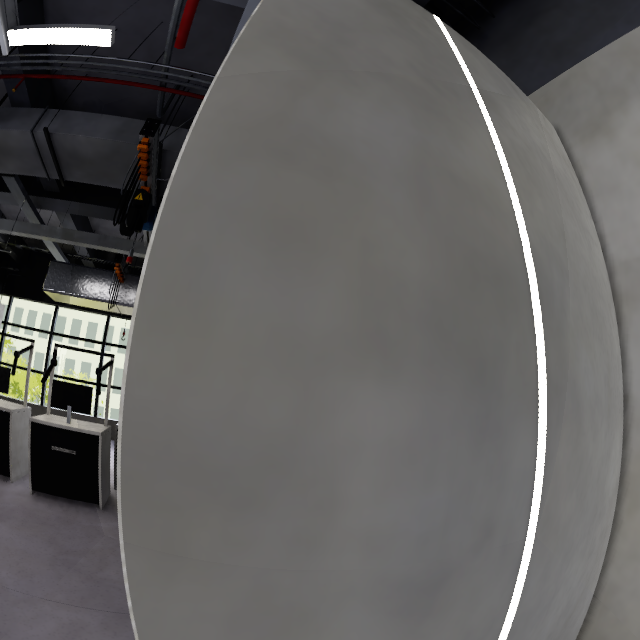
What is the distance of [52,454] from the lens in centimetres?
233.6

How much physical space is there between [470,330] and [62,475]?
3.914m

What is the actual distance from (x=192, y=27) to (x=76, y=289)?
399.8 centimetres

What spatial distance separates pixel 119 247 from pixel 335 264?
3799 millimetres

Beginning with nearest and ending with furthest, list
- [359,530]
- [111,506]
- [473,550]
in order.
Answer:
[359,530] → [473,550] → [111,506]

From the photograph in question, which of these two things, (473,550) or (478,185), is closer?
(473,550)

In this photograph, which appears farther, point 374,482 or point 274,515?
point 374,482

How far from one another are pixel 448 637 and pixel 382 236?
0.482 meters

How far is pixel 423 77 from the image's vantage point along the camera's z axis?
434 millimetres

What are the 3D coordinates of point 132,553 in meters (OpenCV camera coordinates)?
(-0.120, 0.150, 0.140)

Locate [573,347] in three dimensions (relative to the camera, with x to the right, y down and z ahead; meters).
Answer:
(0.489, 0.053, 0.478)

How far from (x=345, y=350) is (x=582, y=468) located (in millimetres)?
622

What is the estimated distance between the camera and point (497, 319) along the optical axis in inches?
13.78

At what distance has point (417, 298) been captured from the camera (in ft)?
0.949

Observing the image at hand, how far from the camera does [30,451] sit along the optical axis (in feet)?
7.227

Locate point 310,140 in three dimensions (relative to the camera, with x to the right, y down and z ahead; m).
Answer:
(-0.009, -0.172, 0.272)

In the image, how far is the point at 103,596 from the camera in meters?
1.140

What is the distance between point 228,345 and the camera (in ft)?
0.664

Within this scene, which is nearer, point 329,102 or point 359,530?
point 359,530

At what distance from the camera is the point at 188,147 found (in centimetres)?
21.5

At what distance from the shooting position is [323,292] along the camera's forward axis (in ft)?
0.799

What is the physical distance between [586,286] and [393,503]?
755mm

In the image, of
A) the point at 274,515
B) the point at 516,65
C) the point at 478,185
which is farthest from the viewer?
the point at 516,65
